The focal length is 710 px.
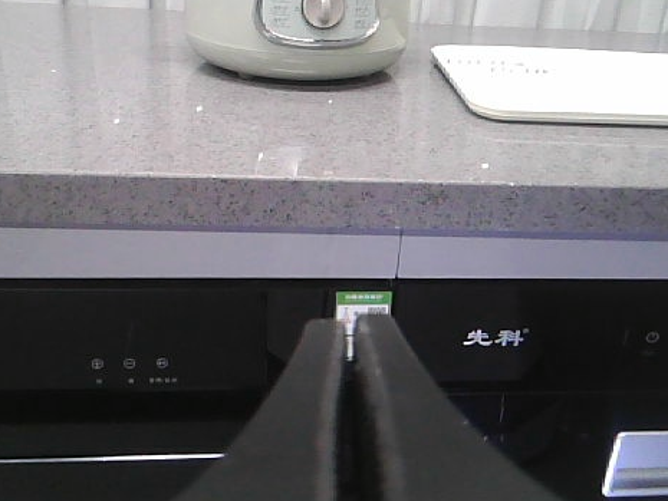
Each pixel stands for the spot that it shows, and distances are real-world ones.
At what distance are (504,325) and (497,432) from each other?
11.2 centimetres

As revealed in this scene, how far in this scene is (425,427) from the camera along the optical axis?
0.274 ft

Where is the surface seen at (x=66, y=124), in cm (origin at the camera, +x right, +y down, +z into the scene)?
(-21.5, -10.2, 57.0)

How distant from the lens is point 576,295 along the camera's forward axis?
1.890 ft

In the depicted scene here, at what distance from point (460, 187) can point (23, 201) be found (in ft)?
1.001

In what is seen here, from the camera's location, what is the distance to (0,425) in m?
0.585

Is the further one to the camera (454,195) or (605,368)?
(605,368)

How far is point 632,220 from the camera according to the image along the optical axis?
528 millimetres

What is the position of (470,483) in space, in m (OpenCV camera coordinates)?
(0.013, 0.023, 0.072)

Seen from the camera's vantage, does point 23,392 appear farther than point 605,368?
No

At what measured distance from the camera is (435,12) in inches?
42.09

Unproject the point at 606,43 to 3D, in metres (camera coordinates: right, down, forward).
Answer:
(0.395, -0.299, 1.000)

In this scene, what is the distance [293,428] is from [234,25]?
633 mm

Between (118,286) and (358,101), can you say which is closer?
(118,286)

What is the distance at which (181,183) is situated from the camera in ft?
1.615

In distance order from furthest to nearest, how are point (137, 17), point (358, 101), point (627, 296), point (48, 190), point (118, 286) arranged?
1. point (137, 17)
2. point (358, 101)
3. point (627, 296)
4. point (118, 286)
5. point (48, 190)

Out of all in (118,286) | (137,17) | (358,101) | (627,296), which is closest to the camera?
(118,286)

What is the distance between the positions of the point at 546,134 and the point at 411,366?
559mm

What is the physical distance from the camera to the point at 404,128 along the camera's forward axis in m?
0.605

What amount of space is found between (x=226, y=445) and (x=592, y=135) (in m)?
0.410

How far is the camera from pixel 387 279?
0.555m

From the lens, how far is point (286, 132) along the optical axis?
22.88 inches

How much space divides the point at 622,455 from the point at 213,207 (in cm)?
44.0
